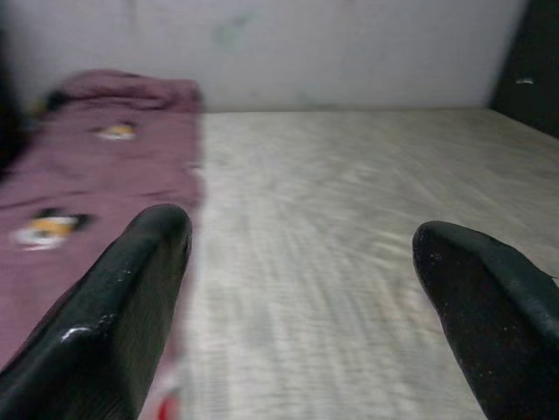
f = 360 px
- Where along the depth axis is the spot at (286, 152), counting from the camera?
- 102.3 cm
- Where along the depth axis is the spot at (79, 209), counting from the camera?
- 70.8 cm
- Where along the depth axis is the spot at (531, 322), counting from the camera?
- 6.0 cm
- Where along the depth axis is the spot at (241, 360), counting from the camera?
- 47.4 cm
- Where along the depth axis is the spot at (176, 259), counting from the camera?
- 9.3 cm
- Where along the depth axis is the spot at (369, 346), counting from the camera?
- 49.9 cm
- How far back from the lens is the spot at (352, 217)?
- 76.8 cm
